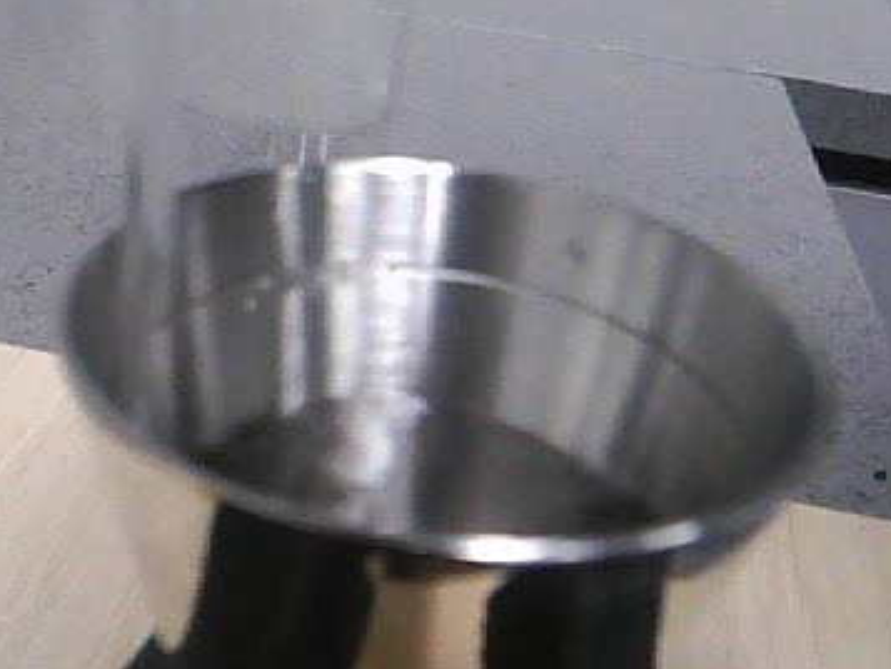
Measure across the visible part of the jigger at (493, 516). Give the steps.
Physical size: about 4.3 cm
Edges: (155, 619), (824, 417)
Apparent size = sqrt((824 - 155)^2 + (619 - 417)^2) = 699 px
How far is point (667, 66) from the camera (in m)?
0.719
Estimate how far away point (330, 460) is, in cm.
10.0
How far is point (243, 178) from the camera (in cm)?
9.0
